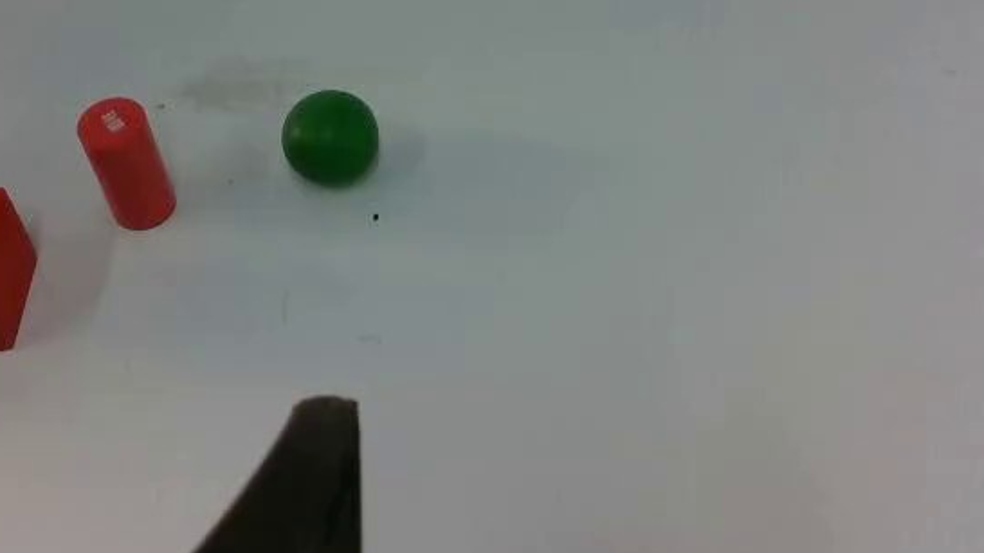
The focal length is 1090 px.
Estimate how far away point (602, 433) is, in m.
0.424
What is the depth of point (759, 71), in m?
0.549
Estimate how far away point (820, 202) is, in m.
0.492
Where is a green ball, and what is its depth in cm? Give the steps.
Position in the image: (328, 128)
Edges: (282, 138), (377, 138)
Size in the image = 377 - 282 = 95 px
Actual size ≈ 4.3 cm
Depth = focal length * actual size / size in the image = 1090 * 4.3 / 95 = 49.3 cm
